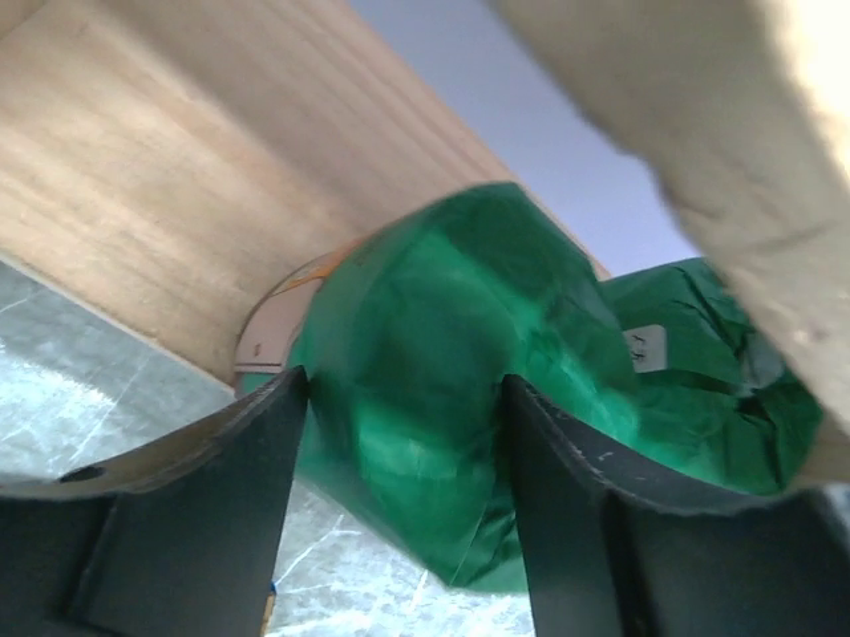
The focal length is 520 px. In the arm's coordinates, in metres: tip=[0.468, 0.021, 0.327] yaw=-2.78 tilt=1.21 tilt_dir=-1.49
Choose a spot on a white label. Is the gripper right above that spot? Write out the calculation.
White label: at (647, 341)
Going straight down, the gripper lands at: (402, 383)
Offset right in the picture ≈ 0.117 m
Offset up in the picture ≈ 0.025 m
Picture right, in the arm's axes = (cos(yaw), sin(yaw)) = (cos(-2.78), sin(-2.78)) = (-0.935, -0.354)
Picture up, in the arm's axes = (-sin(yaw), cos(yaw)) = (0.354, -0.935)
Move = offset right · picture right + offset up · picture up = 0.117 · (-0.935, -0.354) + 0.025 · (0.354, -0.935) = (-0.101, -0.065) m
Goal = tip + move = (0.468, 0.021) + (-0.101, -0.065) = (0.367, -0.044) m
Distance to move = √((-0.101)² + (-0.065)²) = 0.120 m
Lined up (within 0.02 m)? 0.120 ≥ 0.02, so no
